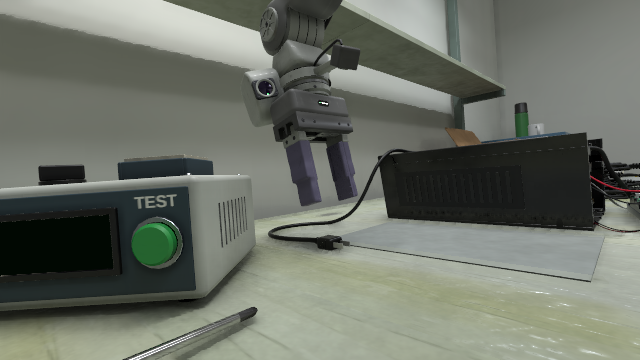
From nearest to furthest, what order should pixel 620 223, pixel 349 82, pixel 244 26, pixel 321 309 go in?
1. pixel 321 309
2. pixel 620 223
3. pixel 244 26
4. pixel 349 82

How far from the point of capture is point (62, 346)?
0.605 feet

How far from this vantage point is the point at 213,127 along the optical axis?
0.71m

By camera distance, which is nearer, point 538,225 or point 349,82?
point 538,225

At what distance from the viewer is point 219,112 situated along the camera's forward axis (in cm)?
72.0

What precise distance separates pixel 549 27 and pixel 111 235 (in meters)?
2.73

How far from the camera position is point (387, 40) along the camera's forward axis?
32.75 inches

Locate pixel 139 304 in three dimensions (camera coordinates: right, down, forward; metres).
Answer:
(-0.144, 0.100, 0.242)

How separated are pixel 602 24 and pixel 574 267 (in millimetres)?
2454

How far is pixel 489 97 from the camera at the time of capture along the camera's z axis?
151.9 cm

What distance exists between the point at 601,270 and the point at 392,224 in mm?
288

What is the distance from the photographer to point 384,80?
1216mm

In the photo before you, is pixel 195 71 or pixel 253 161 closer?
pixel 195 71

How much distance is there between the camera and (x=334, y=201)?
98.5 cm

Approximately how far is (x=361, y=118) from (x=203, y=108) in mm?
587

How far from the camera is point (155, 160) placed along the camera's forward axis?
25.5 centimetres

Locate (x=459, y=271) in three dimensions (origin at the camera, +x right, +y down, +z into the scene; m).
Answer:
(0.123, 0.080, 0.266)

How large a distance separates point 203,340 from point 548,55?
104.93 inches

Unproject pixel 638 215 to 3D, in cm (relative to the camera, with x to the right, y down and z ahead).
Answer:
(42.8, 4.8, 40.7)

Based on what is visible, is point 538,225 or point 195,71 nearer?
point 538,225

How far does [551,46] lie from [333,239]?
248.8 centimetres

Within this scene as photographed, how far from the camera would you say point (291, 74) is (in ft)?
1.21

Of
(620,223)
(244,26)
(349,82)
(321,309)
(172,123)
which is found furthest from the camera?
(349,82)
